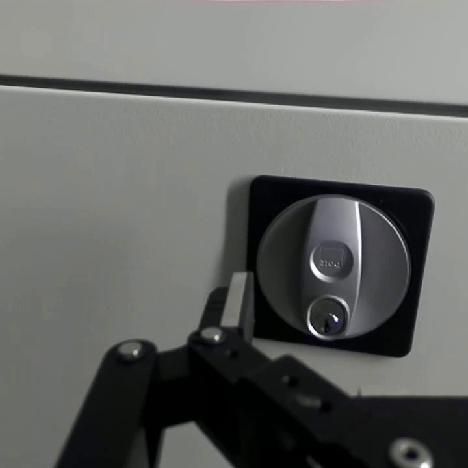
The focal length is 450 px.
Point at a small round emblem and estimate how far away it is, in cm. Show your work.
Location: (332, 260)
Edges: (312, 259), (351, 259)
Size in pixels = 351 - 312 = 39 px
True size ~ 1.9 cm
Distance = focal length * true size / size in pixels = 450 * 1.9 / 39 = 21.9 cm
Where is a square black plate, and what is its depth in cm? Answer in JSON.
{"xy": [411, 214], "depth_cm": 21.8}
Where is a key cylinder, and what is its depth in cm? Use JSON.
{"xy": [329, 316], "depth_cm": 22.3}
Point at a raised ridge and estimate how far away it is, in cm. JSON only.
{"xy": [335, 221], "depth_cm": 21.8}
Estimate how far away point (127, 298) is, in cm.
25.9
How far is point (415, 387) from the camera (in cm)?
24.3
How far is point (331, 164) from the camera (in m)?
0.225
